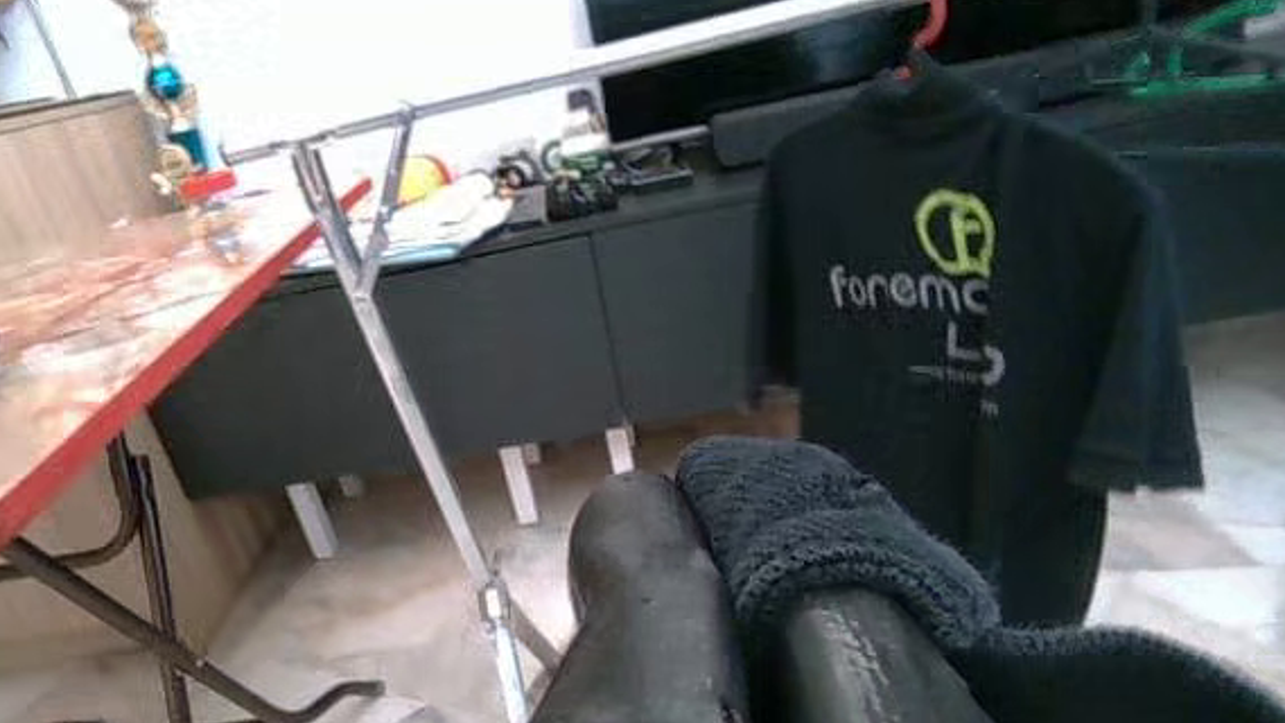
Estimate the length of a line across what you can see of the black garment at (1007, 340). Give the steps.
Physical span ≈ 41.9 cm
Endpoints: (784, 140), (1169, 486)
Span in the image = √((1169 - 784)² + (486 - 140)²) = 518 px
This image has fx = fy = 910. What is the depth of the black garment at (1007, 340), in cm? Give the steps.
Distance = focal length × physical span / span in the image = 910 × 41.9 / 518 = 73.6 cm
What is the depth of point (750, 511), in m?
0.082
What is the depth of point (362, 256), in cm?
78.8
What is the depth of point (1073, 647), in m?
0.071
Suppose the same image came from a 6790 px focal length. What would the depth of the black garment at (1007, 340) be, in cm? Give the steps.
Distance = focal length × physical span / span in the image = 6790 × 41.9 / 518 = 549.2 cm
